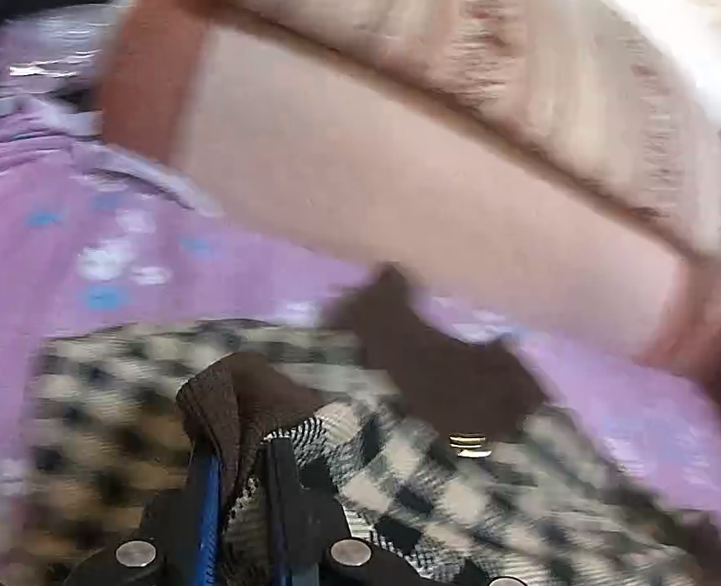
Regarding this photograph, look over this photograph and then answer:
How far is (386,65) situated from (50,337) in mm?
357

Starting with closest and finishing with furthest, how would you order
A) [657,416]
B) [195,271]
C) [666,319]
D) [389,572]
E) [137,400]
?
[389,572], [137,400], [195,271], [657,416], [666,319]

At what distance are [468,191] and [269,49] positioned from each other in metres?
0.229

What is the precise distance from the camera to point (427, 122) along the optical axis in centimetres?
46.1

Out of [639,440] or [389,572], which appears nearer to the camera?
[389,572]

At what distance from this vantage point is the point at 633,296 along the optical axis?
58.7cm

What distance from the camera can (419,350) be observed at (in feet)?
1.132

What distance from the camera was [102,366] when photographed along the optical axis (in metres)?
0.221

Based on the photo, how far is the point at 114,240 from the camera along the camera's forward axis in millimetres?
327

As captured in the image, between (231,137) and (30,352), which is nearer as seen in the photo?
(30,352)

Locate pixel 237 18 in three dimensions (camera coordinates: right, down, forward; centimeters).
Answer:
(-9.9, -25.3, 40.5)

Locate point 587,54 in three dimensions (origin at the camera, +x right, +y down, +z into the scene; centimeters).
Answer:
(27.2, -26.6, 49.0)

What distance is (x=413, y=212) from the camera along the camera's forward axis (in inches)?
19.20

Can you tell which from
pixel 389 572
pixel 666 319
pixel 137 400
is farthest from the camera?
pixel 666 319

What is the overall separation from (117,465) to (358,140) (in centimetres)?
35.5

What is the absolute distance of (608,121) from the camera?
19.33 inches

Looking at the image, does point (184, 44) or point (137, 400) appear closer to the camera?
point (137, 400)

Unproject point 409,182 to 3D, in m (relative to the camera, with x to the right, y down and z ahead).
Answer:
(0.049, -0.104, 0.475)

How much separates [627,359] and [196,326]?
0.588 m

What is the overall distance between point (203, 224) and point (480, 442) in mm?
274

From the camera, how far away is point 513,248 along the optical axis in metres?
0.521

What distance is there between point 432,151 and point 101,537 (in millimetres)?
420

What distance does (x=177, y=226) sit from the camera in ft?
1.253
